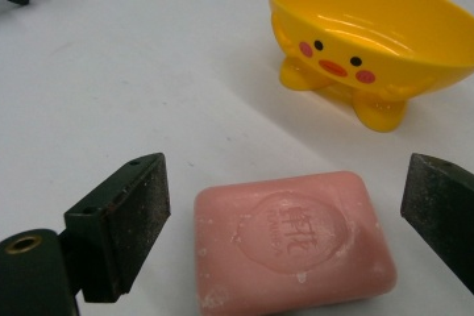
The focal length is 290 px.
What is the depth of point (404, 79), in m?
0.138
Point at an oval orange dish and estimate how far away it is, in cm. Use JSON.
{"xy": [408, 36], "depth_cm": 17.9}
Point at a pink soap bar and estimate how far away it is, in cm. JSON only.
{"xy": [294, 253], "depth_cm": 10.7}
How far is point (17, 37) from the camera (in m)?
0.227
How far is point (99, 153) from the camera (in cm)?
16.7
